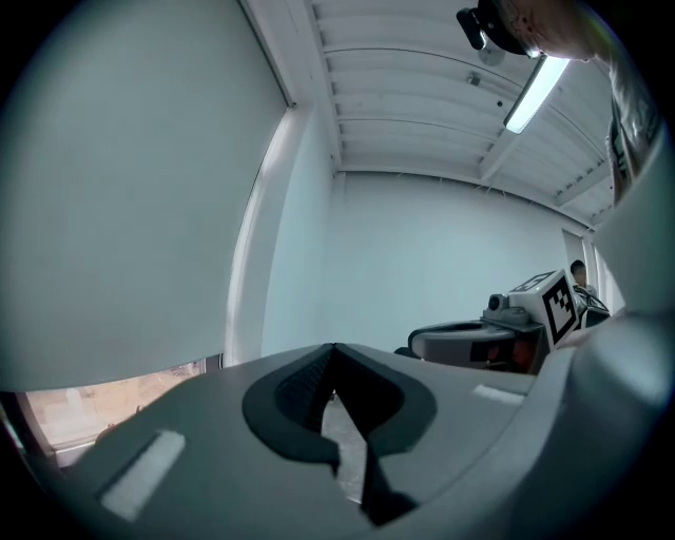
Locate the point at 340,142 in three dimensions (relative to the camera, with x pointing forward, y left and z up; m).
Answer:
(1.466, -0.035, 1.364)

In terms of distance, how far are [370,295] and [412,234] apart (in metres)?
0.78

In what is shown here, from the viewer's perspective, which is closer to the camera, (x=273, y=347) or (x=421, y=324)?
(x=273, y=347)

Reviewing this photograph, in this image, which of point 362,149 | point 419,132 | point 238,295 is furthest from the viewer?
point 362,149

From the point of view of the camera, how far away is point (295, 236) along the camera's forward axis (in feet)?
3.00

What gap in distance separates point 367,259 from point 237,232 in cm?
120.3

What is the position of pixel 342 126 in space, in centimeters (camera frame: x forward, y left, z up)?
(132.4, -5.6, 147.7)

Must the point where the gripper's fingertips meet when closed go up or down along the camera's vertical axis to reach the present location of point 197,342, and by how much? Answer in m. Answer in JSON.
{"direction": "down", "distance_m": 0.234}

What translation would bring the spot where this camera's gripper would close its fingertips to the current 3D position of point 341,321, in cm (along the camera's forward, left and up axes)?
(142.6, -3.5, -47.9)

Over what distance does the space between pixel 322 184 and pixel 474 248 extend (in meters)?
1.72

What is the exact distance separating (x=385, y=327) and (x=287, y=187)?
1.44 metres

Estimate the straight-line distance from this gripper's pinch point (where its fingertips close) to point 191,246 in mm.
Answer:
642

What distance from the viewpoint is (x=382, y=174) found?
1.73 meters

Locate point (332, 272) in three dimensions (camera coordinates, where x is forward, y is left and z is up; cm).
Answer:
(162.3, 4.3, -4.8)

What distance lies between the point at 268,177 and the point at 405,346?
5.876 feet

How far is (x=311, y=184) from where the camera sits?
1076 millimetres

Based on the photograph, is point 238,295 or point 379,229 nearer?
point 238,295

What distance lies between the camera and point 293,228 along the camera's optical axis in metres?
0.87

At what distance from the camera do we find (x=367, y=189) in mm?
1722

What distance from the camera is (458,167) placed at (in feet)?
4.93

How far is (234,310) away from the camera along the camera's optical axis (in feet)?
2.23

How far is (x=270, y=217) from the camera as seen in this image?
741mm

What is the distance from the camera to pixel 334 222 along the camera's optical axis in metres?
1.72

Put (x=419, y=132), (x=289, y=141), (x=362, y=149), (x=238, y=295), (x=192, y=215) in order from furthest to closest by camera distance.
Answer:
(x=362, y=149) → (x=419, y=132) → (x=289, y=141) → (x=238, y=295) → (x=192, y=215)

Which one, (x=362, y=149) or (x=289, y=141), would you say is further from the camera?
(x=362, y=149)

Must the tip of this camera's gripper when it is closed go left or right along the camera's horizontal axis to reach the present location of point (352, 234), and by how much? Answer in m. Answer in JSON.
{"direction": "right", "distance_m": 0.161}

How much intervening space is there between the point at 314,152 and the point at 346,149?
827 millimetres
